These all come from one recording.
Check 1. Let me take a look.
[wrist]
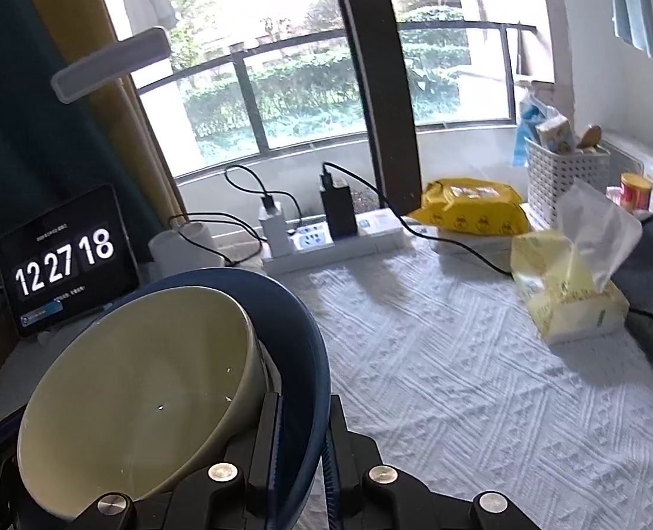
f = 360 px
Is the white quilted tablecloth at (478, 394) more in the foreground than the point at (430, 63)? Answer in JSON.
{"estimate": true}

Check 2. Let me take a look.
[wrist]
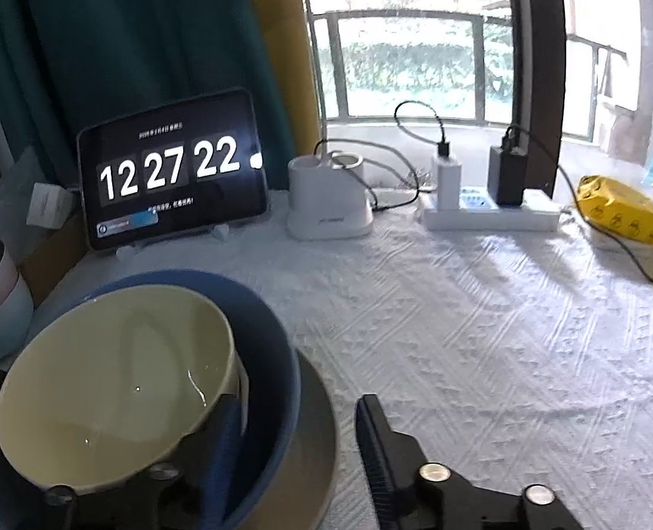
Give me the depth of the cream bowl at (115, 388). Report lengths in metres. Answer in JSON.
{"estimate_m": 0.16}

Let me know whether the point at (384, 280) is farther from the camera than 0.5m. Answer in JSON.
{"estimate": false}

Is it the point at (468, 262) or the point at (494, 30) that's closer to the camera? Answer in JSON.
{"estimate": "point at (468, 262)"}

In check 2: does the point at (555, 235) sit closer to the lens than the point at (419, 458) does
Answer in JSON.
{"estimate": false}

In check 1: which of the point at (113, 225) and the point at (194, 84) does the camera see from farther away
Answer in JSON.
{"estimate": "point at (194, 84)"}

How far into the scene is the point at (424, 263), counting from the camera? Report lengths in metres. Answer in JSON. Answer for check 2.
{"estimate_m": 0.36}

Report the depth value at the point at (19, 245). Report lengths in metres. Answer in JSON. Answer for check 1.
{"estimate_m": 0.43}

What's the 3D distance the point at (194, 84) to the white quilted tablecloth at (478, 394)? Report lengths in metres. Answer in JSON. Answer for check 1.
{"estimate_m": 2.01}

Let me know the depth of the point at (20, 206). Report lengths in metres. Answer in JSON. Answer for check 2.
{"estimate_m": 0.32}

